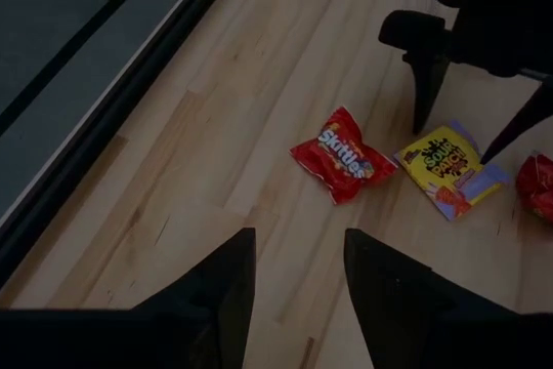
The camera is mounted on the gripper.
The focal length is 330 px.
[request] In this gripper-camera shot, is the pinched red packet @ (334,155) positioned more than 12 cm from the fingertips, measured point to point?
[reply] yes
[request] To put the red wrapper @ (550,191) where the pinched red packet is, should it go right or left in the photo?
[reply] left
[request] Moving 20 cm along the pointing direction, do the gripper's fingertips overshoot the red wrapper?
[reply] yes
